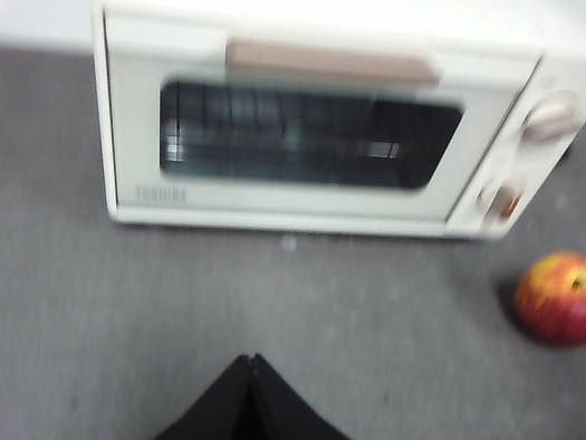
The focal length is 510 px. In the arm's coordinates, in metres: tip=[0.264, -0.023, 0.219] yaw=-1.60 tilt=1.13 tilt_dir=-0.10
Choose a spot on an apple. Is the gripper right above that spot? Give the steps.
Apple: pixel (556, 297)
Going straight down, the gripper lands: below the picture
Error right in the picture ≈ 0.263 m
Error up in the picture ≈ 0.194 m
Picture right, in the arm's axes = (cos(yaw), sin(yaw)) = (cos(-1.60), sin(-1.60)) = (-0.029, -1.000)
Picture up, in the arm's axes = (-sin(yaw), cos(yaw)) = (1.000, -0.029)
Move = error right × picture right + error up × picture up = 0.263 × (-0.029, -1.000) + 0.194 × (1.000, -0.029) = (0.186, -0.269) m
New position = tip + move = (0.264, -0.023) + (0.186, -0.269) = (0.450, -0.292) m
Distance to move = √(0.186² + (-0.269)²) = 0.327 m
Lined up (within 0.02 m)? 0.327 ≥ 0.02, so no
